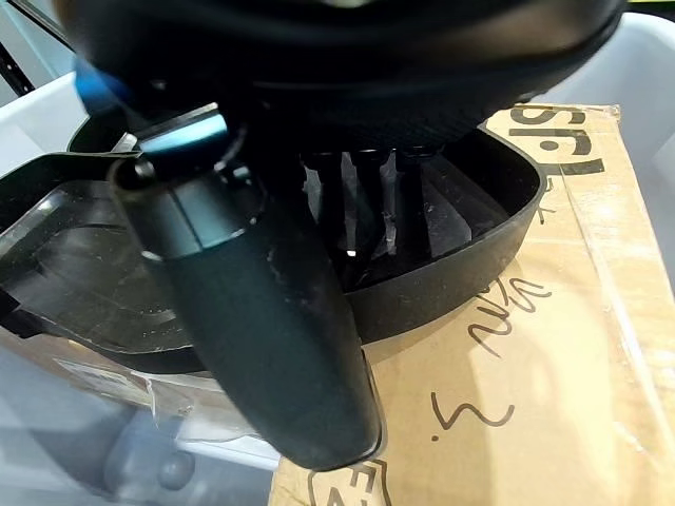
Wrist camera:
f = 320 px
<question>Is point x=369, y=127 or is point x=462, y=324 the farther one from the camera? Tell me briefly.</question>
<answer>Point x=462, y=324 is further away.</answer>
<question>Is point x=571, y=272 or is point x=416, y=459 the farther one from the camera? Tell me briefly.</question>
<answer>Point x=571, y=272 is further away.</answer>
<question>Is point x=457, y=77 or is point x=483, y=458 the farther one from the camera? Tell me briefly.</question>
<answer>Point x=483, y=458 is further away.</answer>
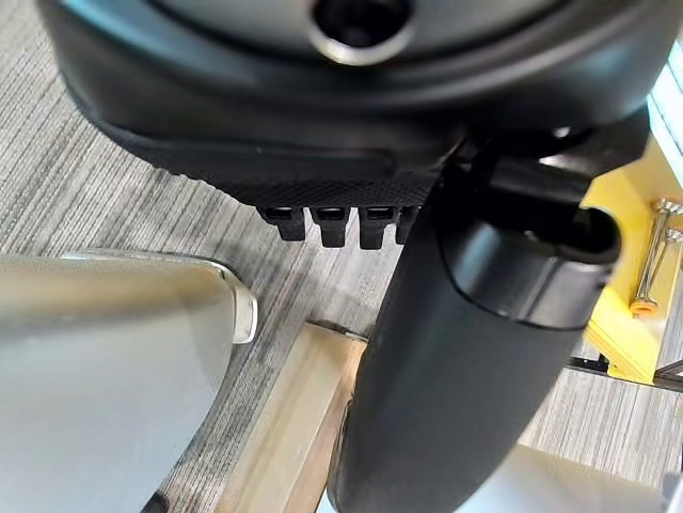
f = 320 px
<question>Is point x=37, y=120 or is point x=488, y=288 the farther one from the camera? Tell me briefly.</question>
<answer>Point x=37, y=120 is further away.</answer>
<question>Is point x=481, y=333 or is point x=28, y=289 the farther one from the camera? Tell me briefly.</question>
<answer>Point x=28, y=289 is further away.</answer>
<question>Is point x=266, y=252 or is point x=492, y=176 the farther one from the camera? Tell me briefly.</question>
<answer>Point x=266, y=252 is further away.</answer>
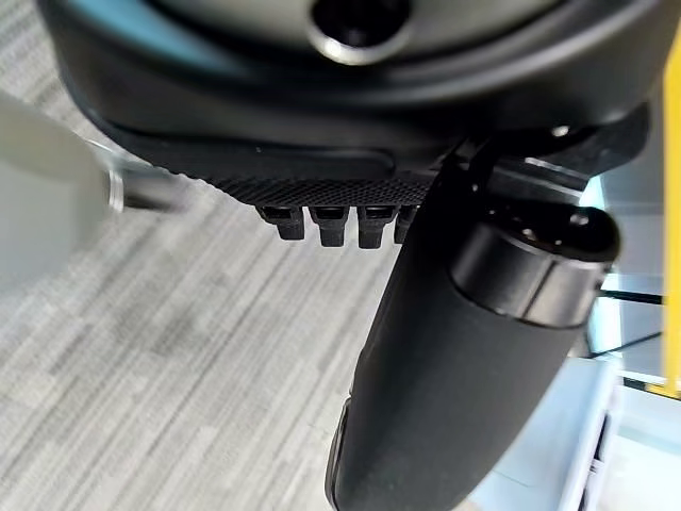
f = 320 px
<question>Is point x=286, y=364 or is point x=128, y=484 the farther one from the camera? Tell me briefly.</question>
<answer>Point x=286, y=364 is further away.</answer>
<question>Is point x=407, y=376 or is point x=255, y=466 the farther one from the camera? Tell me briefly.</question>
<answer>Point x=255, y=466 is further away.</answer>
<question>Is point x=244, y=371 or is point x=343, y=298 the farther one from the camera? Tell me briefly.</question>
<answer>Point x=343, y=298 is further away.</answer>
